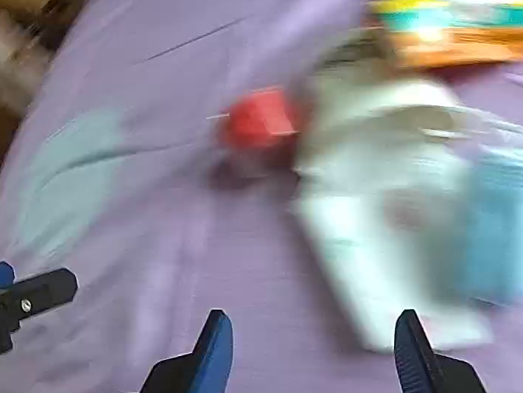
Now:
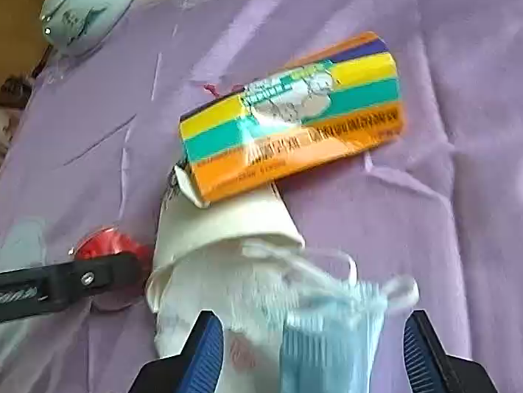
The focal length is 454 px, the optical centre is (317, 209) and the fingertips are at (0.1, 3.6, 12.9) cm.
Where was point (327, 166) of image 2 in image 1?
[481, 66]
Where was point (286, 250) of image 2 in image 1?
[453, 125]
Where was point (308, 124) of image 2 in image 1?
[485, 27]
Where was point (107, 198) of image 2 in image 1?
[216, 86]
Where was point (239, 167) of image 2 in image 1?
[431, 44]
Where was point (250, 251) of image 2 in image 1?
[422, 122]
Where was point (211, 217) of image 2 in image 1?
[388, 87]
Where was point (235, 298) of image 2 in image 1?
[399, 167]
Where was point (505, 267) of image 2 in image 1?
out of view
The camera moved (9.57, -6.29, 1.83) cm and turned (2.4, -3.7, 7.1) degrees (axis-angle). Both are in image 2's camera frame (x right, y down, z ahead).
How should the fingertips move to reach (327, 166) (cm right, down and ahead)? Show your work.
Match in image 1: (481, 66)
Lens distortion: significant, but it mostly cancels in the depth
With the camera's turn undone = (481, 66) rotated by (-2.4, 3.7, -7.1) degrees = (494, 62)
Parallax in x = 494 - 327 = 167 px
Pixels from centre = 494 - 317 = 177 px
Depth = (focal length * move right - pixels from centre * move ahead) / parallax = (454 * 9.57 - 177 * 1.83) / 167 = (4344.78 - 323.91) / 167 = 4020.87 / 167 = 24.1 cm
Right of the camera = (x - centre x) * depth / focal length = (327 - 317) * 24.1 / 454 = 0.5 cm
Down from the camera = (y - centre y) * depth / focal length = (166 - 209) * 24.1 / 454 = -2.3 cm
From the fingertips = (right, down, depth) - fingertips = (0.5, -2.3, 24.1) - (0.1, 3.6, 12.9) = (0.4, -5.9, 11.2) cm
Would the fingertips close on that exact spot? no
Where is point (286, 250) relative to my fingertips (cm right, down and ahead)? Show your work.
Match in image 1: (453, 125)
Lens distortion: small
With the camera's turn undone = (453, 125) rotated by (-2.4, 3.7, -7.1) degrees = (474, 125)
Parallax in x = 474 - 286 = 188 px
Pixels from centre = 474 - 317 = 157 px
Depth = (focal length * move right - pixels from centre * move ahead) / parallax = (454 * 9.57 - 157 * 1.83) / 188 = (4344.78 - 287.31) / 188 = 4057.47 / 188 = 21.6 cm
Right of the camera = (x - centre x) * depth / focal length = (286 - 317) * 21.6 / 454 = -1.5 cm
Down from the camera = (y - centre y) * depth / focal length = (250 - 209) * 21.6 / 454 = 2.0 cm
From the fingertips = (right, down, depth) - fingertips = (-1.5, 2.0, 21.6) - (0.1, 3.6, 12.9) = (-1.6, -1.6, 8.7) cm
Would the fingertips close on that exact spot? no
